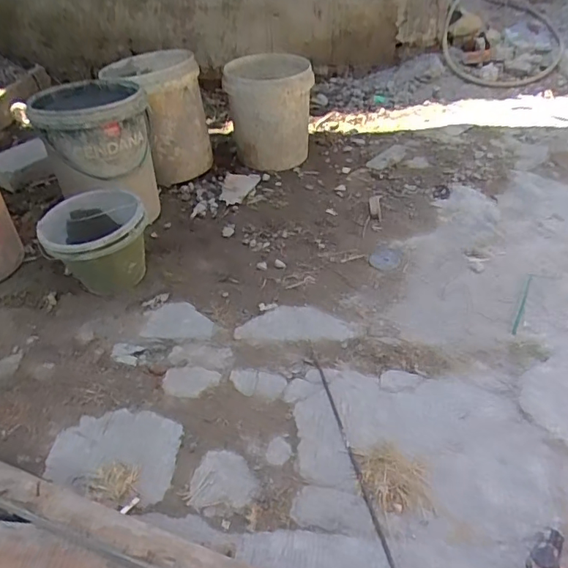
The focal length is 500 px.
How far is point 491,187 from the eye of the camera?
1533 millimetres

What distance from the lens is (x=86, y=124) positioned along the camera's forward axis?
1.193 m

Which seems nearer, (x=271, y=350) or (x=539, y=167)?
(x=271, y=350)

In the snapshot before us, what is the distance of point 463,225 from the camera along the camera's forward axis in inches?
55.29

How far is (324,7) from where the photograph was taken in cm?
194.0

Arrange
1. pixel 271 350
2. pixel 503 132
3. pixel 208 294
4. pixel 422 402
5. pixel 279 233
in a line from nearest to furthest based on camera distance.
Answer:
pixel 422 402, pixel 271 350, pixel 208 294, pixel 279 233, pixel 503 132

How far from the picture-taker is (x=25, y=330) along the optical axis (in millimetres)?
1119

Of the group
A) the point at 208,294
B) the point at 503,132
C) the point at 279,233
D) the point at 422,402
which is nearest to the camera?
the point at 422,402

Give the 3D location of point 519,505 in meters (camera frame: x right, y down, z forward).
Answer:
(0.359, 0.338, 0.767)

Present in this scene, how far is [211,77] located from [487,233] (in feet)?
4.476

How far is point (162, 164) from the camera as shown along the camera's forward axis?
5.093 feet

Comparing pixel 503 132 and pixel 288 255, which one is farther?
pixel 503 132

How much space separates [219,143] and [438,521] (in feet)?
4.736

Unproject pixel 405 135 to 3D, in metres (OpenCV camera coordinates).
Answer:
(0.447, -0.544, 1.838)

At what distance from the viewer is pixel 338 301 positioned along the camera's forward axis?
1188mm

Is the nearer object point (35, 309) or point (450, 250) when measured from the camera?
point (35, 309)

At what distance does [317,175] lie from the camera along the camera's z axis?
5.372 ft

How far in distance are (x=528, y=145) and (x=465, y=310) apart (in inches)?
35.39

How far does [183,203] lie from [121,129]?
0.327 m

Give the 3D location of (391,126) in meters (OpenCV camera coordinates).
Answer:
(0.413, -0.607, 1.927)

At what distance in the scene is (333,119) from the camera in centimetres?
194.1

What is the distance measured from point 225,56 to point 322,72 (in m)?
0.424

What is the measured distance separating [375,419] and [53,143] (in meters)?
0.982
